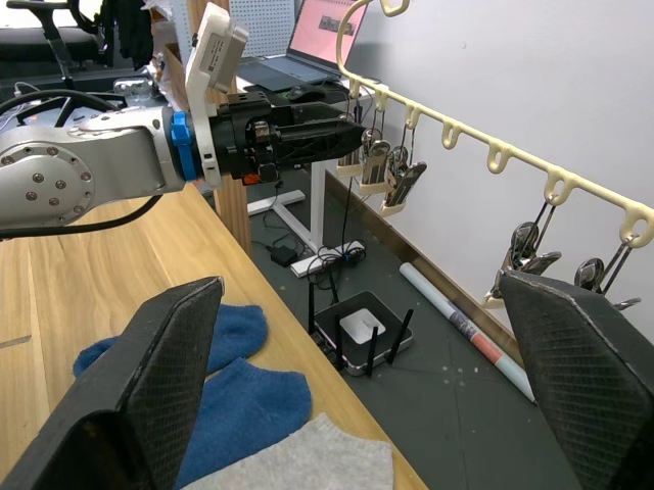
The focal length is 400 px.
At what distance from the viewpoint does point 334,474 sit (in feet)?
1.04

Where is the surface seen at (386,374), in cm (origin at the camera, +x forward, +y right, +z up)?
(111.5, 16.7, -37.0)

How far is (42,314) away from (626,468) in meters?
0.55

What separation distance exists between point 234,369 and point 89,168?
0.23 m

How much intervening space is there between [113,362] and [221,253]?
0.50 m

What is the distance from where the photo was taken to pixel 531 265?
248mm

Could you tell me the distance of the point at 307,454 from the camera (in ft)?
1.08

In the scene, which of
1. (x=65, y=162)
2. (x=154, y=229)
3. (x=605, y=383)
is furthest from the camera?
(x=154, y=229)

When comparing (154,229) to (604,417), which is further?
(154,229)

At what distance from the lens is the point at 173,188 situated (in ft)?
0.99

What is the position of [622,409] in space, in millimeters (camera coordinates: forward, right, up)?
(62, 47, -27)

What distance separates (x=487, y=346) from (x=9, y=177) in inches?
45.79

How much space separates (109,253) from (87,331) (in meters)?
0.14

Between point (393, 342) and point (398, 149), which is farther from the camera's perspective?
point (393, 342)

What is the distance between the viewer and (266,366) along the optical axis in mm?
402

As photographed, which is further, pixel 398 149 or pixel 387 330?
pixel 387 330

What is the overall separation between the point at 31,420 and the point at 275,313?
248 millimetres

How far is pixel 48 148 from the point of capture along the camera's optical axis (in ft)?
0.77

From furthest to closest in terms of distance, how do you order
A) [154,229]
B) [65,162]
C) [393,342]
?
1. [393,342]
2. [154,229]
3. [65,162]

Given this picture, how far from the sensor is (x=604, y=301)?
0.08 metres

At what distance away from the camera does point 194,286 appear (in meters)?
0.09

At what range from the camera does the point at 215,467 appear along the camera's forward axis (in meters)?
0.32

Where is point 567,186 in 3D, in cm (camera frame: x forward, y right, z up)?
(21.6, 13.2, 3.1)
